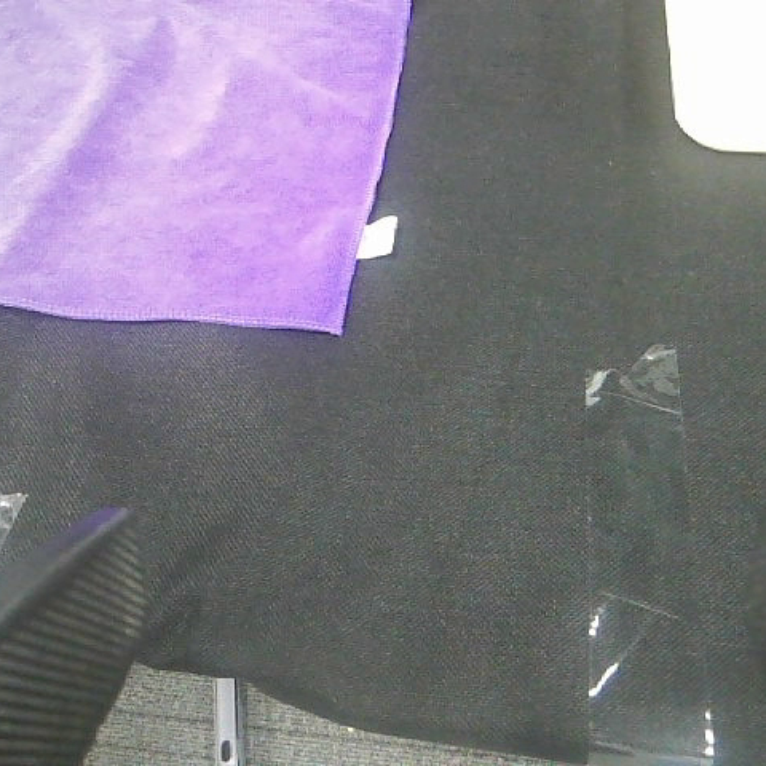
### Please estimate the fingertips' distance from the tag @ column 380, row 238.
~13.1 in.

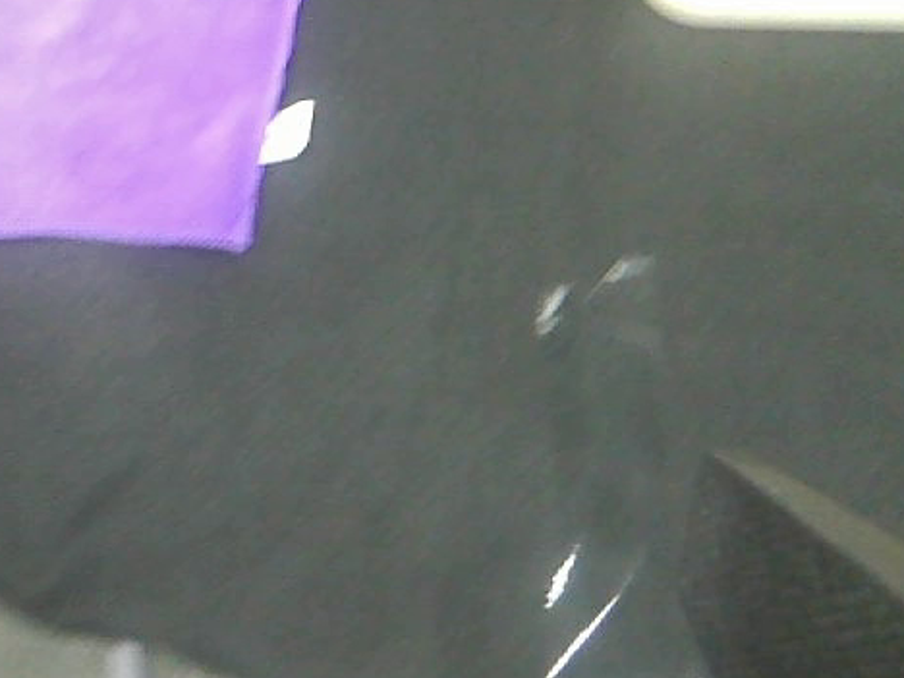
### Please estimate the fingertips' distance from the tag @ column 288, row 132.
~13.3 in.

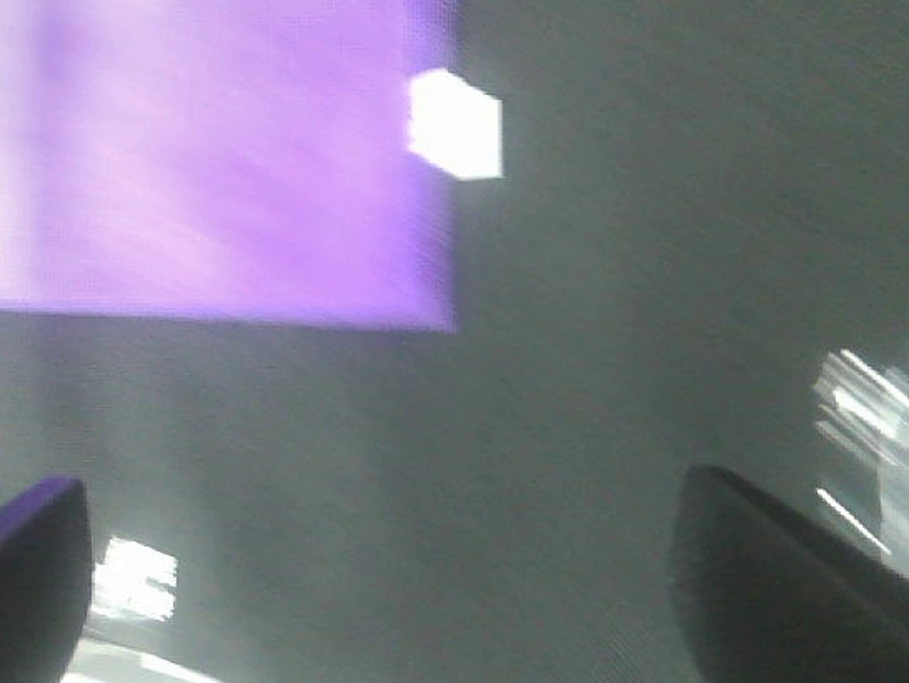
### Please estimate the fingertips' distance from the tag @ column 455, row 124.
~7.4 in.

